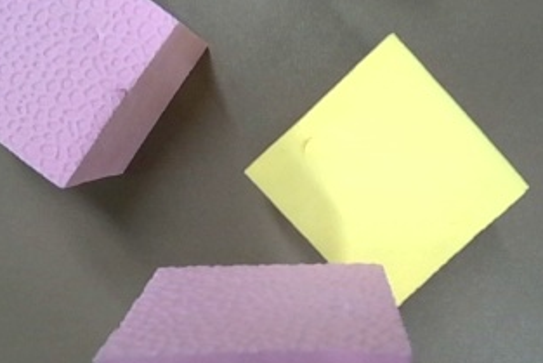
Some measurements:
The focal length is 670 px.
Which way the pink block located at <63, 61> moves to reach the yellow block located at <387, 174>, left or right in the image: right.
The yellow block located at <387, 174> is the target; the vertical direction the pink block located at <63, 61> needs to travel in the image is down.
